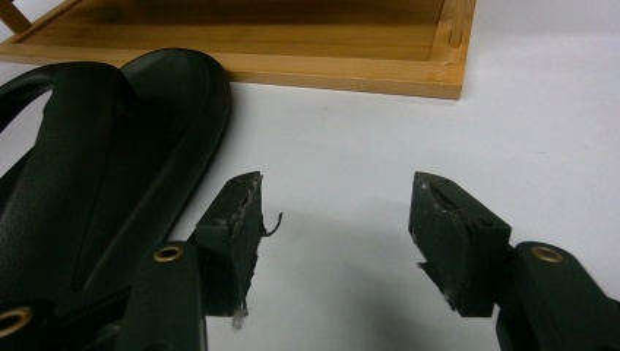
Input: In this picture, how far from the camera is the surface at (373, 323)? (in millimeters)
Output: Around 116 mm.
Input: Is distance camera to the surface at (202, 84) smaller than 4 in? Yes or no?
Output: no
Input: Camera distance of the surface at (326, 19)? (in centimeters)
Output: It's roughly 24.0 cm from the lens.
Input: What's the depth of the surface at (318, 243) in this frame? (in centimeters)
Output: 13.9 cm, roughly.
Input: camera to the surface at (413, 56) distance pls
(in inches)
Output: The depth is 7.6 in.
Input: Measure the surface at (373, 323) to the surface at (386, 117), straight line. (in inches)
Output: Close to 4.2 in.
